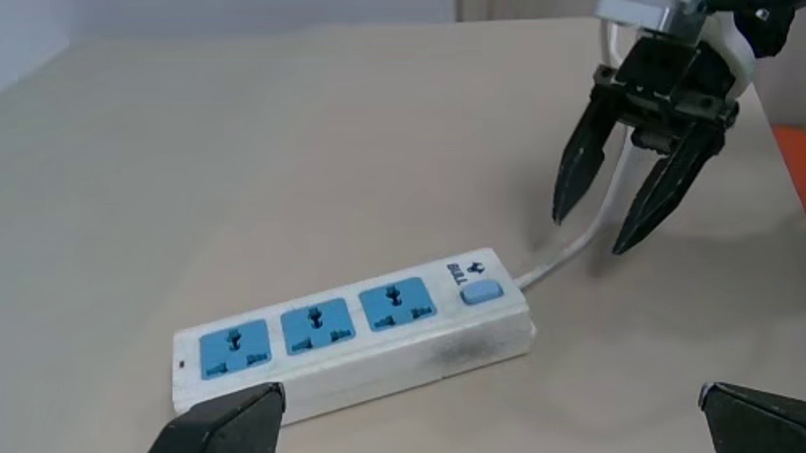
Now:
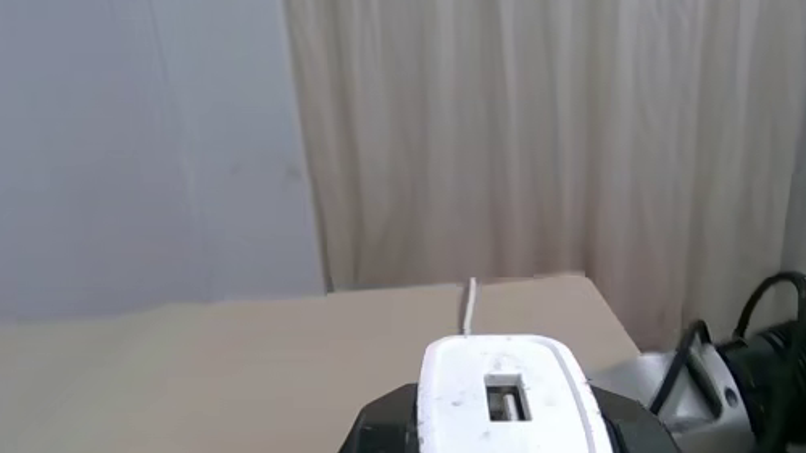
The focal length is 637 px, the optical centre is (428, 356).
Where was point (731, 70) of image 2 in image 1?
out of view
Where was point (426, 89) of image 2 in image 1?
out of view
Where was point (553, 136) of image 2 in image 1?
out of view
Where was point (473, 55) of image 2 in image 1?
out of view
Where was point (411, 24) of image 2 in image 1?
out of view
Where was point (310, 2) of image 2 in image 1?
out of view
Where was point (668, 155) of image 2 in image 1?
out of view
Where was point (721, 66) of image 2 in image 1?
out of view
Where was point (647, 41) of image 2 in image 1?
out of view
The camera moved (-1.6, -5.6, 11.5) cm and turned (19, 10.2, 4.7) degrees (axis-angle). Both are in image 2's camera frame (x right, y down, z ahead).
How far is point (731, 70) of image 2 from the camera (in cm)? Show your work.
Match in image 1: out of view, so can't triangulate
Depth: about 119.8 cm
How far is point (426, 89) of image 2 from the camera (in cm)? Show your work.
Match in image 1: out of view, so can't triangulate
Depth: about 120.4 cm
